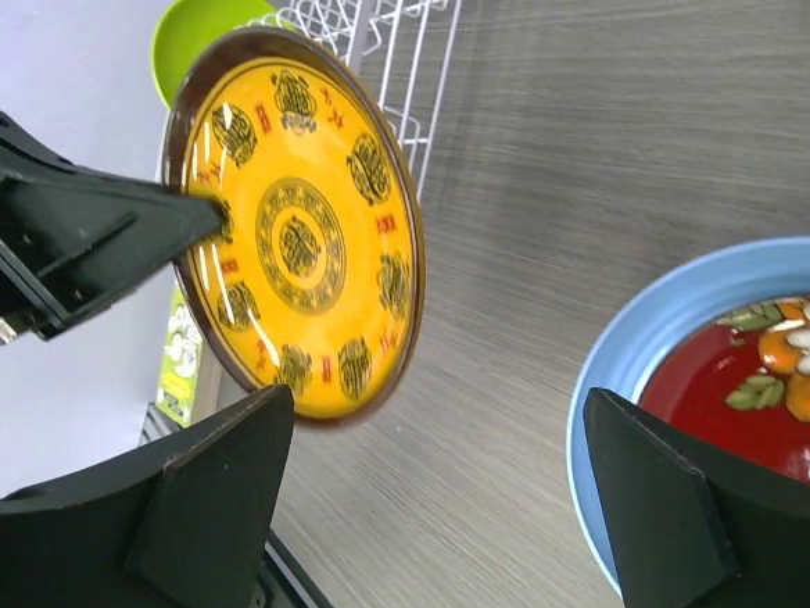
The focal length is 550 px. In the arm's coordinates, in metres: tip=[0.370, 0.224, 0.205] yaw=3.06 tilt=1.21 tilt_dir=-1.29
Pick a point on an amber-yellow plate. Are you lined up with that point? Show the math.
Amber-yellow plate: at (298, 229)
Where the gripper would land if lowered straight down: (681, 418)
Error right in the picture ≈ -0.081 m
Error up in the picture ≈ 0.072 m
Picture right, in the arm's axes = (cos(yaw), sin(yaw)) = (cos(3.06), sin(3.06)) = (-0.997, 0.082)
Picture up, in the arm's axes = (-sin(yaw), cos(yaw)) = (-0.082, -0.997)
Move = error right × picture right + error up × picture up = -0.081 × (-0.997, 0.082) + 0.072 × (-0.082, -0.997) = (0.075, -0.078) m
New position = tip + move = (0.370, 0.224) + (0.075, -0.078) = (0.445, 0.146) m
Distance to move = √(0.075² + (-0.078)²) = 0.108 m
Lined up (within 0.02 m)? 0.108 ≥ 0.02, so no
